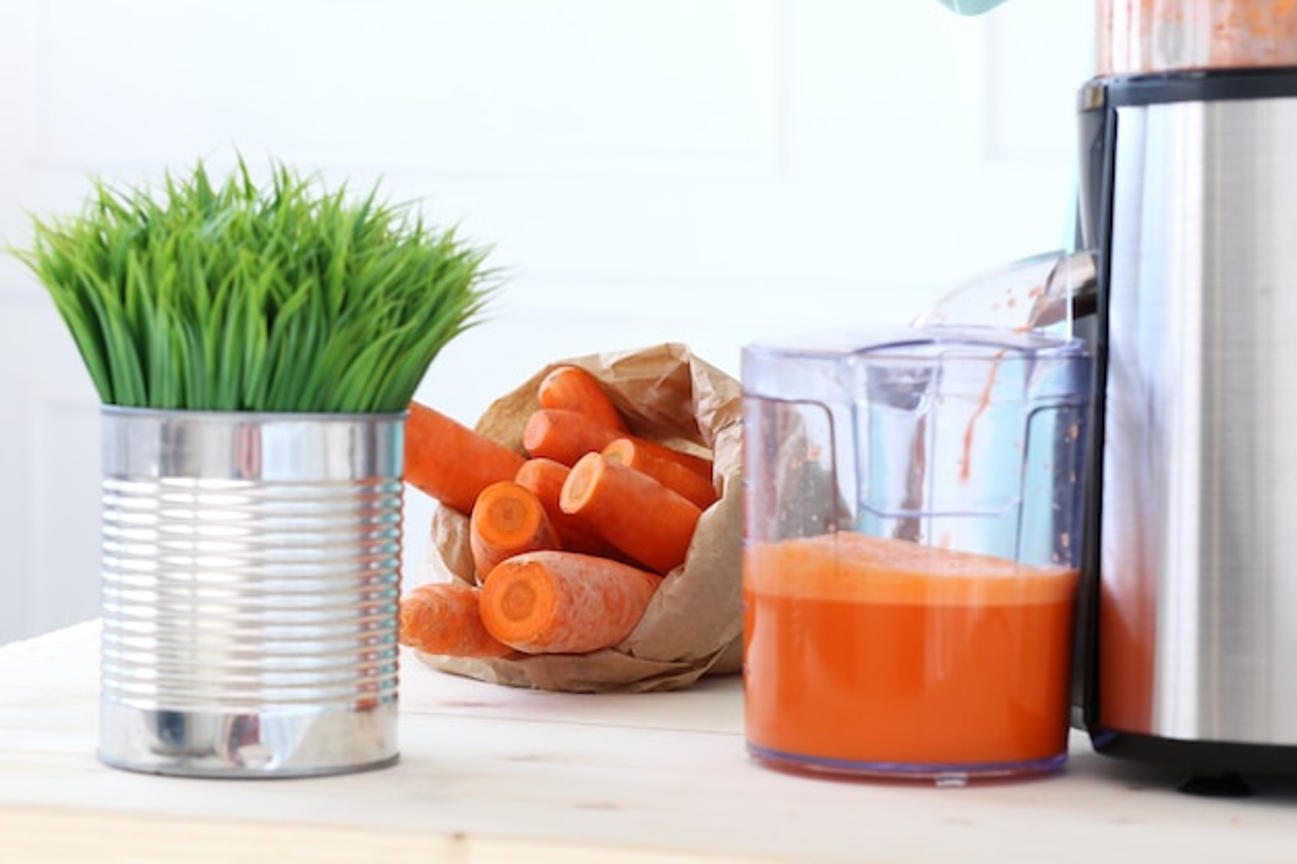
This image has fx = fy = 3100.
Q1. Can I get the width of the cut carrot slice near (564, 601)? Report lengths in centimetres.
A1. About 3.8 centimetres across.

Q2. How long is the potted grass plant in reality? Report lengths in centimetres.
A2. 19.0 centimetres.

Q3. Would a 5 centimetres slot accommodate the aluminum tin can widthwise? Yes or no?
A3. No.

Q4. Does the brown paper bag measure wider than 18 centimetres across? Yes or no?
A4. No.

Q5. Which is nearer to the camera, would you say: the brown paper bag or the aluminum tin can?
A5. The closer one is the aluminum tin can.

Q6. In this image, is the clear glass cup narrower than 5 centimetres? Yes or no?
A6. No.

